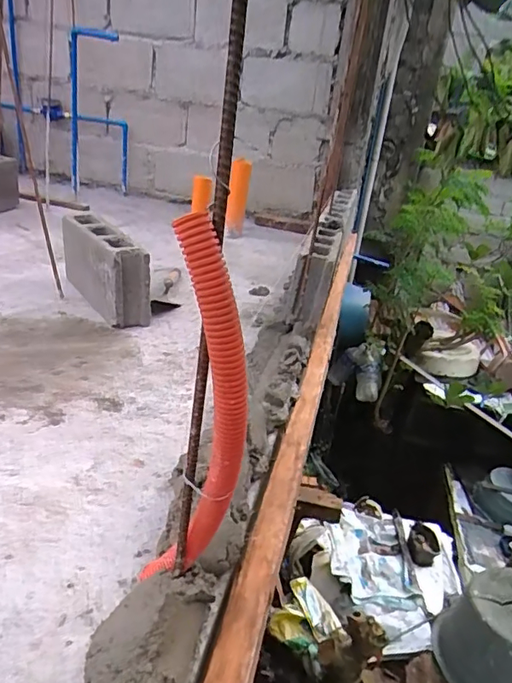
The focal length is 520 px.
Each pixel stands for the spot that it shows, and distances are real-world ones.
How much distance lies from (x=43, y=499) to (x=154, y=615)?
12.65 inches

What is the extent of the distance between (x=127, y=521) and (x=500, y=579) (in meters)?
1.89

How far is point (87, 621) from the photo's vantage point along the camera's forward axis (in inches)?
24.32

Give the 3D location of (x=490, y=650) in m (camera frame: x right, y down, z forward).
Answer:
(0.801, 1.054, 1.794)

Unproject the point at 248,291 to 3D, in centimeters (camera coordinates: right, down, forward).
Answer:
(-2.5, -17.2, 180.5)

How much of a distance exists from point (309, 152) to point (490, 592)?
218.2cm

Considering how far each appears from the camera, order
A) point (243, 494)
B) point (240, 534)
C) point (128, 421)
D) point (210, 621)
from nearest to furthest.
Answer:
point (210, 621), point (240, 534), point (243, 494), point (128, 421)

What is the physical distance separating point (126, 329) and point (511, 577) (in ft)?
6.06

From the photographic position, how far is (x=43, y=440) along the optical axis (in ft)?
3.02

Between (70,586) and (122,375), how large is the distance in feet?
1.84

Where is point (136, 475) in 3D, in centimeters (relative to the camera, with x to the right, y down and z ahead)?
(-19.9, 22.3, 87.1)

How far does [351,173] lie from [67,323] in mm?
1866

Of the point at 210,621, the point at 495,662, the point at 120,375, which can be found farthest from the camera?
the point at 495,662

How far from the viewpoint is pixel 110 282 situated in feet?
4.41

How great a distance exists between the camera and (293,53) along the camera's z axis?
2429mm

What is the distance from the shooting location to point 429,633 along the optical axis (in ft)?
7.16

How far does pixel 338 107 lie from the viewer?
102.41 inches

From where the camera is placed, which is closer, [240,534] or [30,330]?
[240,534]

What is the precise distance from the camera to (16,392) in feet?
3.41

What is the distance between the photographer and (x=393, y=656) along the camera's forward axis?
214.1 centimetres

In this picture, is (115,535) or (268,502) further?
(268,502)

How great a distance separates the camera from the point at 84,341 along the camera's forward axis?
1283 millimetres

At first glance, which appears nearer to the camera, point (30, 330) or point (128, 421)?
point (128, 421)
